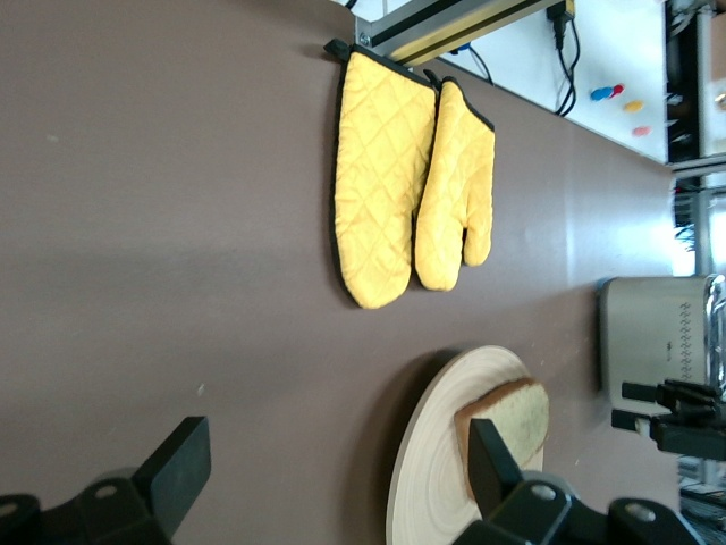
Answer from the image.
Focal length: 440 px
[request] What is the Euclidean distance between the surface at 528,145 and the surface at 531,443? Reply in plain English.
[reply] Looks like 42.3 cm.
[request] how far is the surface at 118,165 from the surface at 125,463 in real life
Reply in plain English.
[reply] I'd say 18.6 cm.
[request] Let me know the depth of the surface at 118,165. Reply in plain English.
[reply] 27.1 cm or so.
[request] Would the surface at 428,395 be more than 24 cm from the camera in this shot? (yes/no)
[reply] yes
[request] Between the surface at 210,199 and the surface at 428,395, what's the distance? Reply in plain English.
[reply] That's roughly 26.3 cm.
